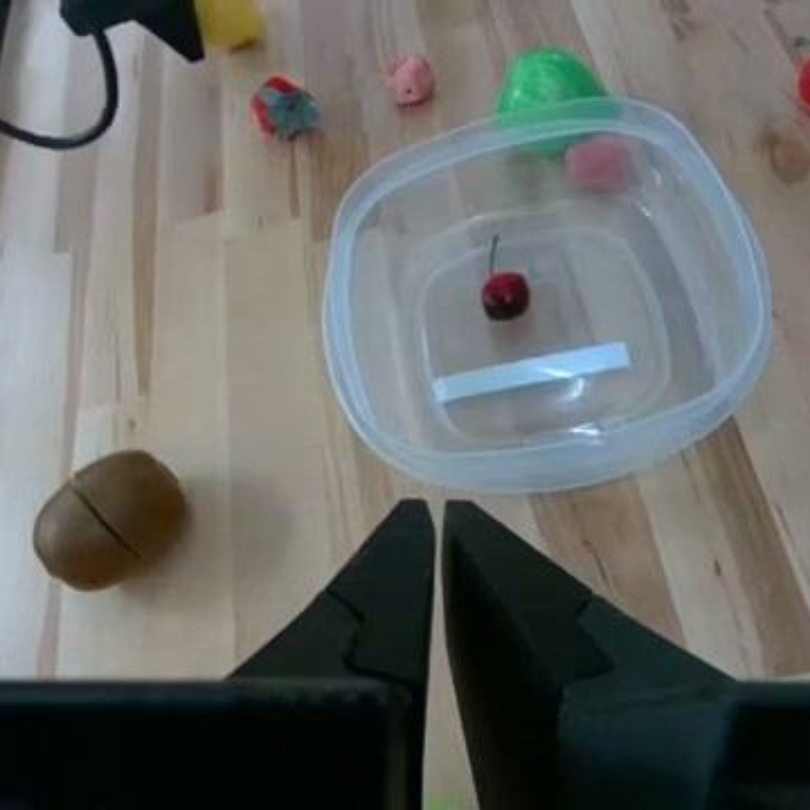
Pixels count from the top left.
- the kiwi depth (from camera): 29.9cm
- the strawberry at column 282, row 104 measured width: 3.5cm
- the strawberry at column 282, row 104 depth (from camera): 42.2cm
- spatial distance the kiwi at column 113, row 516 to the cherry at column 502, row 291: 19.7cm
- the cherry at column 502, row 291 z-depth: 33.7cm
